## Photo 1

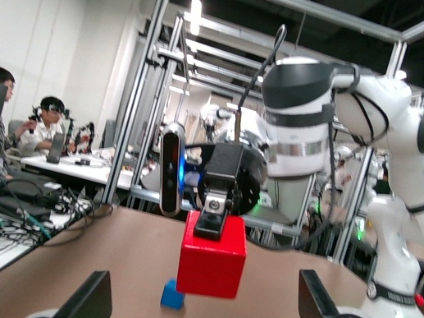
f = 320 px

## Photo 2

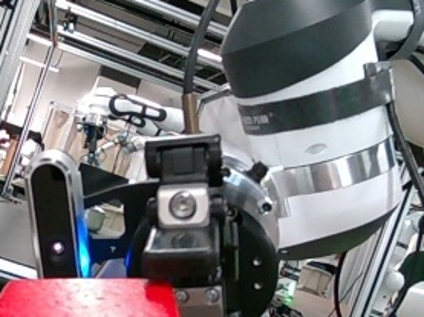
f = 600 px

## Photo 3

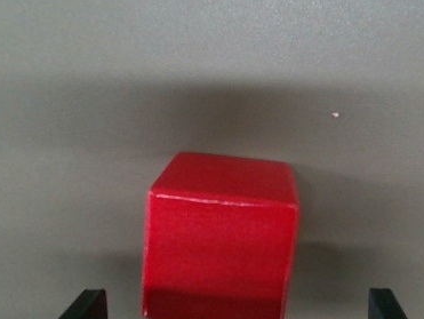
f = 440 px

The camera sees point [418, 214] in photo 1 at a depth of eighty-two centimetres.
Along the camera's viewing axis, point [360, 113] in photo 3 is eighteen centimetres out.
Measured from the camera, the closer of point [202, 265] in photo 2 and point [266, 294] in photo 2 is point [202, 265] in photo 2.
